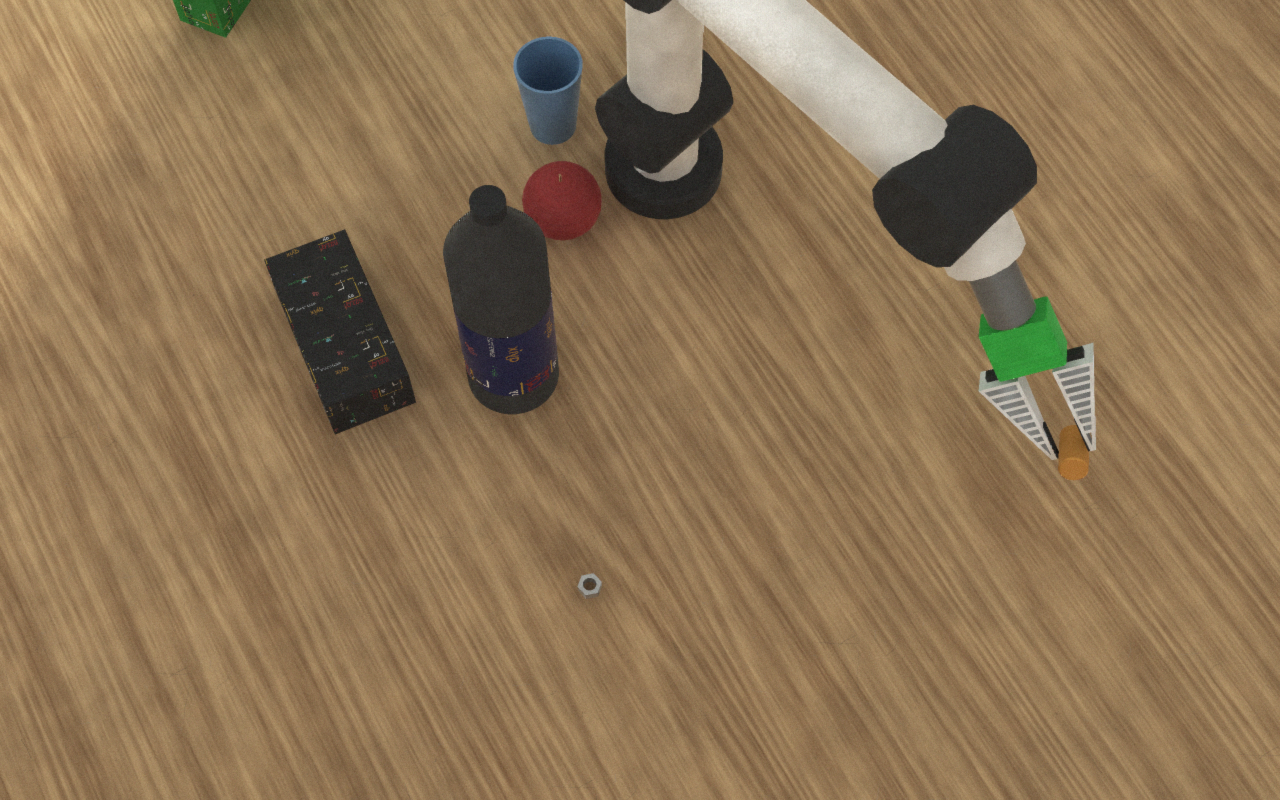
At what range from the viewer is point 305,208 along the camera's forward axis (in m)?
1.87

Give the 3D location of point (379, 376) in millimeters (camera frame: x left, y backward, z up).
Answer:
(241, -1717, 22)

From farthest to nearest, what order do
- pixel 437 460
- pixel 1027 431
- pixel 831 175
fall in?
1. pixel 831 175
2. pixel 437 460
3. pixel 1027 431

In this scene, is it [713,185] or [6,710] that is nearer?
[6,710]

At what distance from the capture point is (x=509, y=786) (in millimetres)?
1610

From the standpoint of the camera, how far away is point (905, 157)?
147.4 cm

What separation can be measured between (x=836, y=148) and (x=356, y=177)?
1.604 feet

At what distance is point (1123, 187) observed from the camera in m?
1.87

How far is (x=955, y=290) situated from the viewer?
5.976ft

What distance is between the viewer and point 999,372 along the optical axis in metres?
1.58

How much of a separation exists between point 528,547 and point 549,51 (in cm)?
50.1

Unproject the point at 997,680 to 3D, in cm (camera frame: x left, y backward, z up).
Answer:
(-31.7, -164.8, -24.9)

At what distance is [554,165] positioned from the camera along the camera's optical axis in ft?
5.93

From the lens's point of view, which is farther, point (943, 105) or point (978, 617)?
point (943, 105)

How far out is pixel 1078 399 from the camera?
1.59m

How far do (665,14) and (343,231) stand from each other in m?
0.40

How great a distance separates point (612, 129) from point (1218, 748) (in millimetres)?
791
